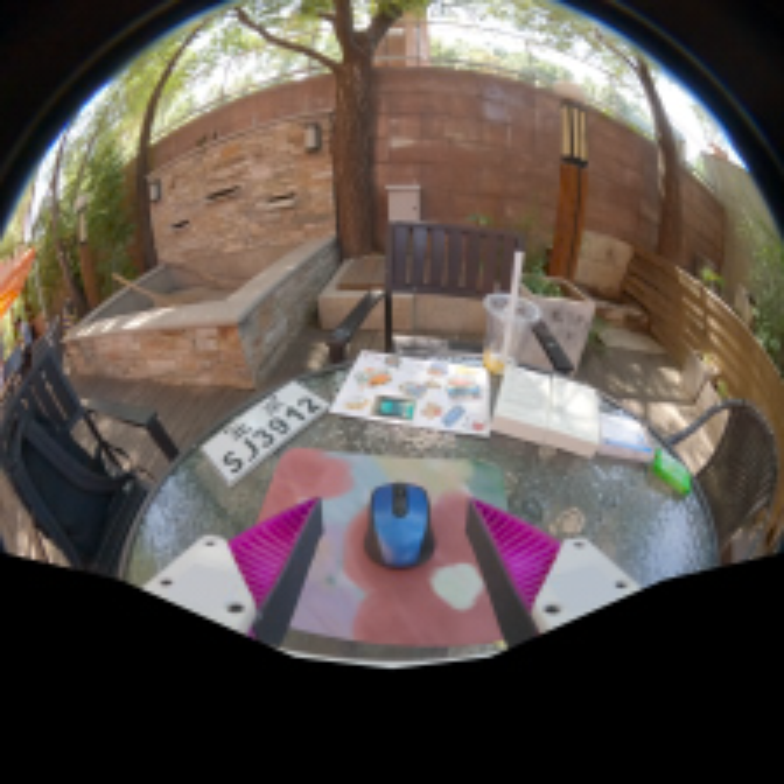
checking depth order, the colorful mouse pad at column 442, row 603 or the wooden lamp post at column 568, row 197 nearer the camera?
colorful mouse pad

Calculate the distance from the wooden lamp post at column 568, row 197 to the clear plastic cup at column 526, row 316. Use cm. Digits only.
179.3

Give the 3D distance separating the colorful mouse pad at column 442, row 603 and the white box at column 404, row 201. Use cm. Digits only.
302.5

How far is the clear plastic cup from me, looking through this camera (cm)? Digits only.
42.1

